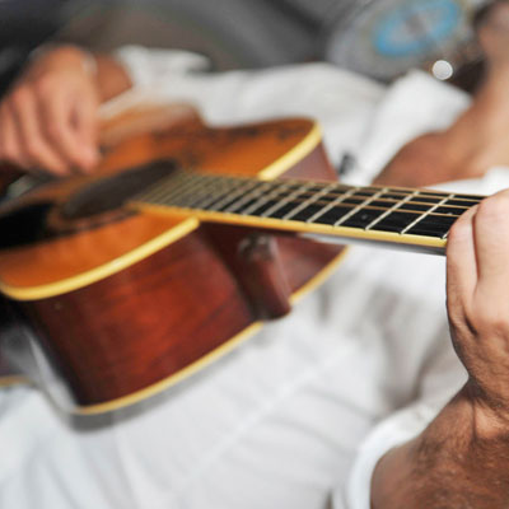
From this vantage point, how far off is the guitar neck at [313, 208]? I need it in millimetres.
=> It's 523 mm away.
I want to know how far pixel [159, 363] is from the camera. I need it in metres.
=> About 0.616 m.
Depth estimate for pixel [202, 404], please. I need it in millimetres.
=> About 691 mm from the camera.
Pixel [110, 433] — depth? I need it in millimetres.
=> That's 682 mm.
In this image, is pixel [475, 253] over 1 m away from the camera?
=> Nope.
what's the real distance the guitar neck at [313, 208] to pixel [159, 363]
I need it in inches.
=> Around 7.3 in.
